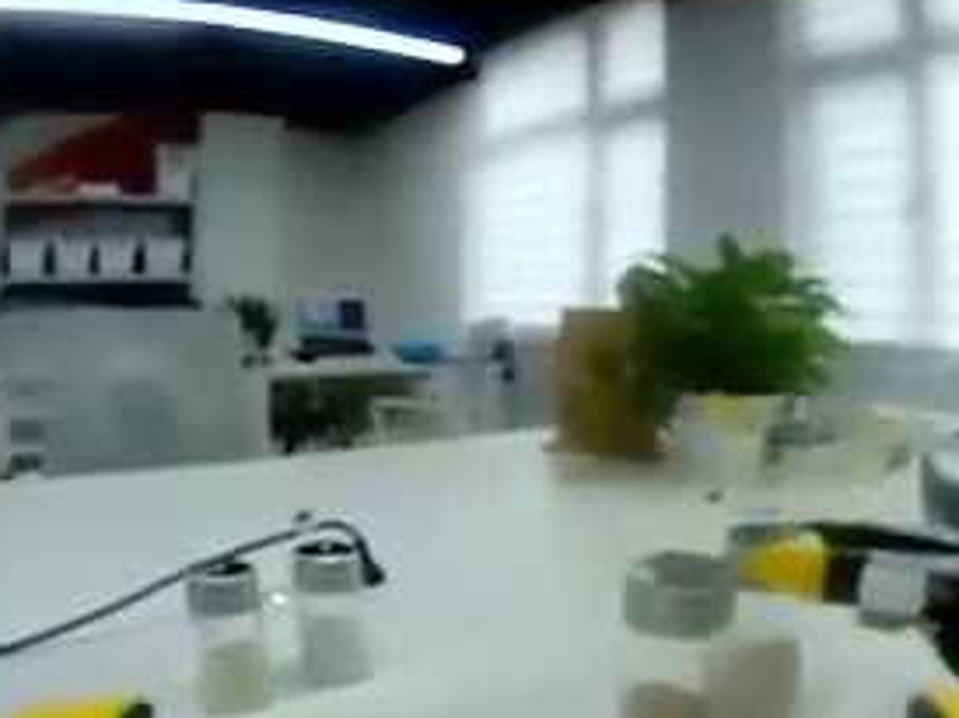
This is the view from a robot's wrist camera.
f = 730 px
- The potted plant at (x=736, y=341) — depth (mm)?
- ~1051 millimeters
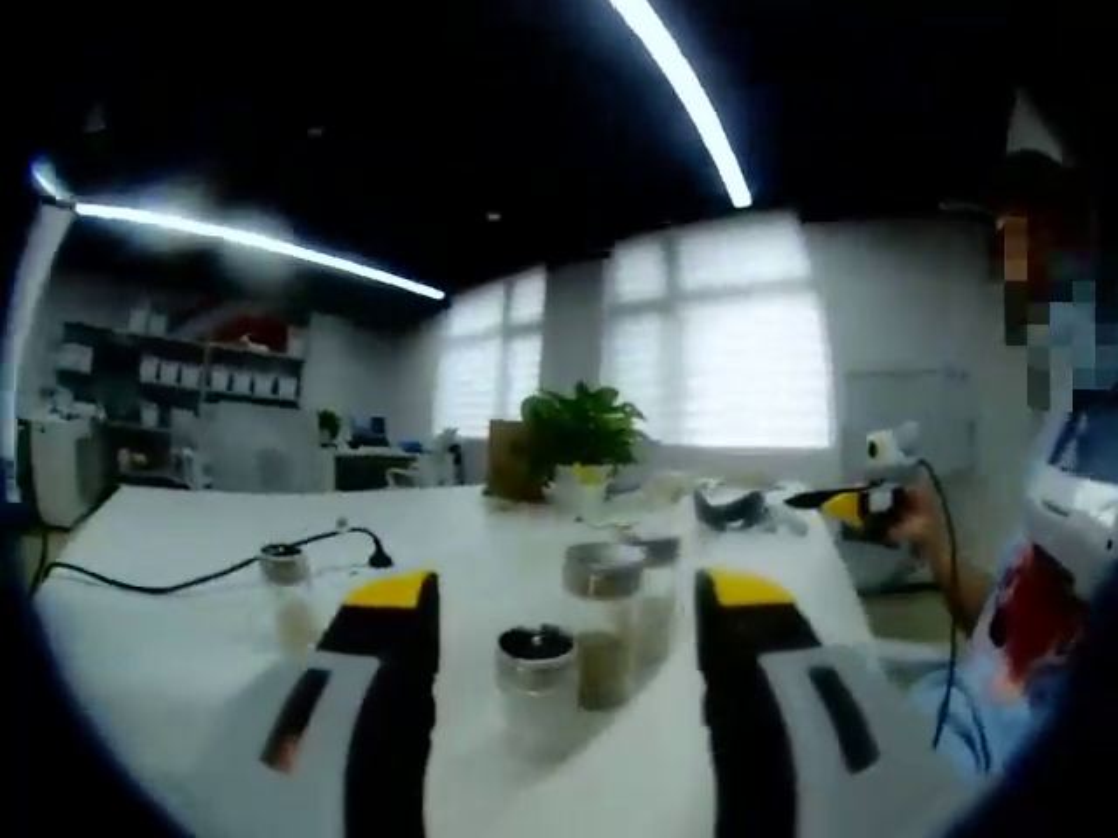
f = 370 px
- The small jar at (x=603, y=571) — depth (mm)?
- ~211 millimeters
